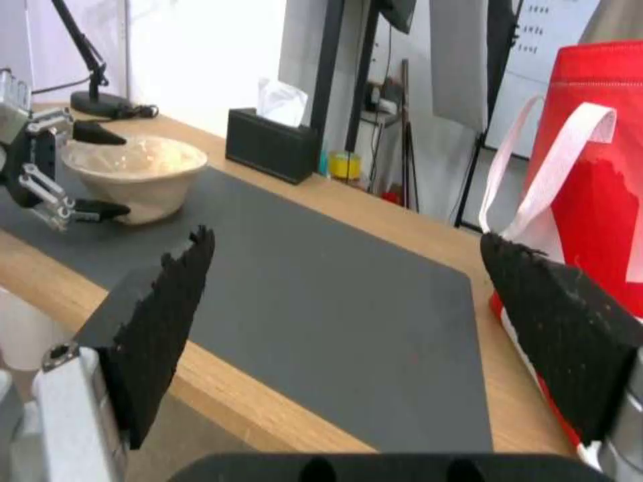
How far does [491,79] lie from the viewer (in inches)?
64.92

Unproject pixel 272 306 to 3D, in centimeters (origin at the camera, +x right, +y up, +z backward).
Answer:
(-6.3, -5.8, -40.5)

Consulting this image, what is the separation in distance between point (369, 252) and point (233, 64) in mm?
628

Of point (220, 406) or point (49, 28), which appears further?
point (49, 28)

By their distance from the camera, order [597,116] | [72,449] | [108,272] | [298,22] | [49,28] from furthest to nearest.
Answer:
[49,28] → [298,22] → [108,272] → [597,116] → [72,449]

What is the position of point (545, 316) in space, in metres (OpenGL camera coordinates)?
(0.063, -0.015, -0.091)

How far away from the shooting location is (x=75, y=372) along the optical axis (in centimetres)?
6.2

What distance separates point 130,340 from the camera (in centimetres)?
7.2

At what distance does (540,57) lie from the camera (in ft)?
7.467

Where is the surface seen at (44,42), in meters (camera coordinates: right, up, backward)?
(-0.960, 0.525, -1.100)

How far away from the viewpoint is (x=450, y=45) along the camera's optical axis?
1.730 m

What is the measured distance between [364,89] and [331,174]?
1.676 feet

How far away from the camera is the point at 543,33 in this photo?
2.233 metres

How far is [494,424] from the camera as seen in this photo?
0.342 m

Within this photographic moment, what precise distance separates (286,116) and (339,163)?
35.8 cm

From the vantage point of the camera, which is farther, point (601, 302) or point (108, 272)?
point (108, 272)

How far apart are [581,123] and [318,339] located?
297 mm

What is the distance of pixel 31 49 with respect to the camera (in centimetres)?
112.4

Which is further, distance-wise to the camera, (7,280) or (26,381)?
(26,381)

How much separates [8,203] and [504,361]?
2.301ft

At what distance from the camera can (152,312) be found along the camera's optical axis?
0.081 meters

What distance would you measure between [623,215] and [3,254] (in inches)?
24.74

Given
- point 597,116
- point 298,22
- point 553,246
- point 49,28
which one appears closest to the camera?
point 597,116
